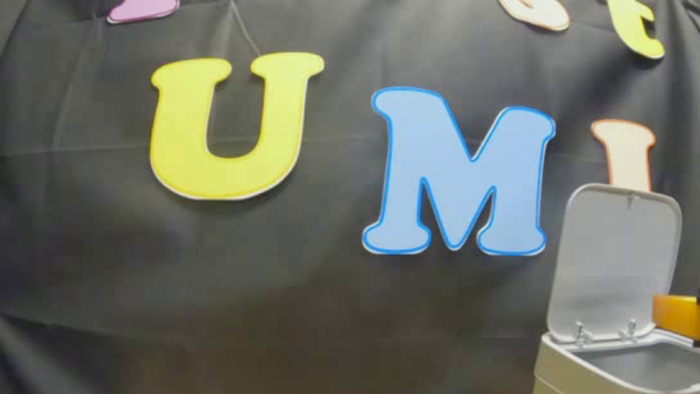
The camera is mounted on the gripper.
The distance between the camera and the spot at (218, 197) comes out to 0.601 metres.
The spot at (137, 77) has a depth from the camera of 0.630 metres.
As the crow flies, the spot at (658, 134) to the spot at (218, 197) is 0.805 metres.
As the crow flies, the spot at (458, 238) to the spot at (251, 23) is 0.534 metres.
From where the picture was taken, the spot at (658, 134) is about 0.626 metres away.
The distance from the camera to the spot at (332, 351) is 0.583 metres.
